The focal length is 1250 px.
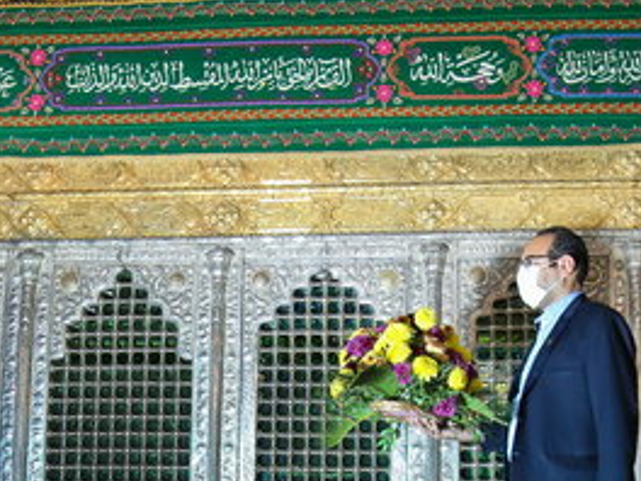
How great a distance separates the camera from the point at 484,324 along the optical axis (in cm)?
485

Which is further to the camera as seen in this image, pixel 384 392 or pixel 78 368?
pixel 78 368

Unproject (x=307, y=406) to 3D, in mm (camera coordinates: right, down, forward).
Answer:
(-52, 654, 4900)

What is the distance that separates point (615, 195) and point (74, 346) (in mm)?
2242

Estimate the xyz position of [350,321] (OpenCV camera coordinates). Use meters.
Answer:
(0.12, 0.32, 4.93)

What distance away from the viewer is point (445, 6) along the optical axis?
490 cm

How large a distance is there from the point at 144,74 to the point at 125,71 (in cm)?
8

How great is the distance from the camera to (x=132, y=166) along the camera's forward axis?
5118 mm

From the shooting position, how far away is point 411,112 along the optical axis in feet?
16.0

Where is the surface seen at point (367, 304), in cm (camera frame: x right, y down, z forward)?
(19, 25, 493)

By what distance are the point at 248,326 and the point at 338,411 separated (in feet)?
1.62

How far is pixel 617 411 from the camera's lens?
3.24 meters

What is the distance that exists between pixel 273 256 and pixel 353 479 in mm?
939

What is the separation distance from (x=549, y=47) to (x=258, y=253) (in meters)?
1.40

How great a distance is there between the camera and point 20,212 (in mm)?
5195

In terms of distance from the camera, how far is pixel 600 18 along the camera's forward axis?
4809 millimetres

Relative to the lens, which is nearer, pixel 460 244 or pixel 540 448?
pixel 540 448

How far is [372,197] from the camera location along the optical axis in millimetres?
4940

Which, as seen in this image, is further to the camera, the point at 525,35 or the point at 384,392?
the point at 525,35

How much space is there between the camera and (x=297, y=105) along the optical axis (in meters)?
4.95

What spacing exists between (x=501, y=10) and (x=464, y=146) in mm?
548
